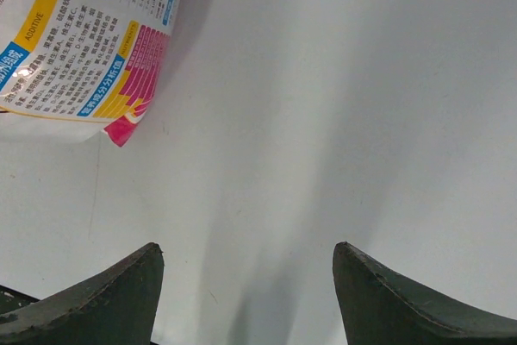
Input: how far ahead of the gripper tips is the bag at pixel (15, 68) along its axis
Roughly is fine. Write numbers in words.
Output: Ninety-one millimetres
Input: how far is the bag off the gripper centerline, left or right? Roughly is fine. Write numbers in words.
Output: One hundred eighteen millimetres to the left
